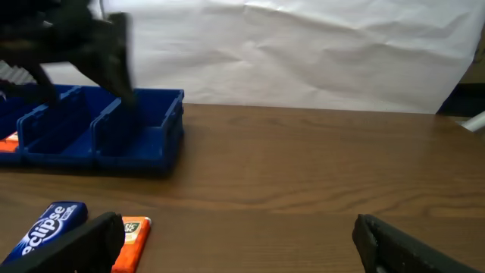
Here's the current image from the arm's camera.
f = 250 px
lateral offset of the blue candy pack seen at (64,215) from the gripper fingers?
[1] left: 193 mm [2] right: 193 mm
1
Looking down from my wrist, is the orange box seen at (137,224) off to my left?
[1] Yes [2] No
1
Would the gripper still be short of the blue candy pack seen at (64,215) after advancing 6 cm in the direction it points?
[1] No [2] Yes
2
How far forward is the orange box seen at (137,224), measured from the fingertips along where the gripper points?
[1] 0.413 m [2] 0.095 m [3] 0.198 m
2
